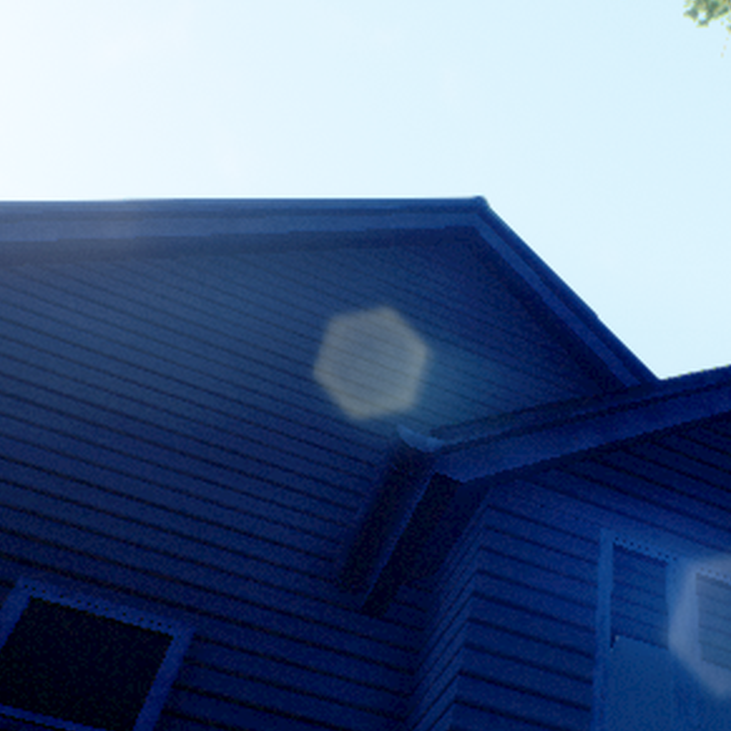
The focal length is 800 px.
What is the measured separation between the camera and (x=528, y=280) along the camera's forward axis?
26.5ft

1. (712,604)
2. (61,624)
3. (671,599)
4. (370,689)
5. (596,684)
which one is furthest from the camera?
(61,624)

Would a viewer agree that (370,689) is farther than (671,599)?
Yes

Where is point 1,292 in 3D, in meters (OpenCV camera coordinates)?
(-2.59, -0.47, 6.76)

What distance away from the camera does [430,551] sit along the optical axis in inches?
217

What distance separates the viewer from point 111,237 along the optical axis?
6.88 meters

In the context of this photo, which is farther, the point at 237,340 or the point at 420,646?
the point at 237,340

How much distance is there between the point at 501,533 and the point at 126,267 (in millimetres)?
4056

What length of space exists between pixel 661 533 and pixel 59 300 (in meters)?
4.86

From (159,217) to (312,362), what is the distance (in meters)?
1.64

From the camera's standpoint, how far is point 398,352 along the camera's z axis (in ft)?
24.4

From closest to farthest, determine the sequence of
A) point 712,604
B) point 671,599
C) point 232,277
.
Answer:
point 671,599, point 712,604, point 232,277

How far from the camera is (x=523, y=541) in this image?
15.9ft

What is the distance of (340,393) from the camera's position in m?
6.93

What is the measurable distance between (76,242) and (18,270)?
1.78 ft

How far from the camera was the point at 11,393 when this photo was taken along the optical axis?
6.14 metres

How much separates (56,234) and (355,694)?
13.3 feet

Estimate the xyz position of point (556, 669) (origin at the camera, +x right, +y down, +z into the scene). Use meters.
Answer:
(1.08, 1.73, 4.28)

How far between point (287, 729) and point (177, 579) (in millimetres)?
1227

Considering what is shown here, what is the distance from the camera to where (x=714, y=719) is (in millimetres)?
8794

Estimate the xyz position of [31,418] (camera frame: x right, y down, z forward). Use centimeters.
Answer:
(-219, 41, 604)

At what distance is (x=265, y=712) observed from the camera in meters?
4.92

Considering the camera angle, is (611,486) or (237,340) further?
(237,340)
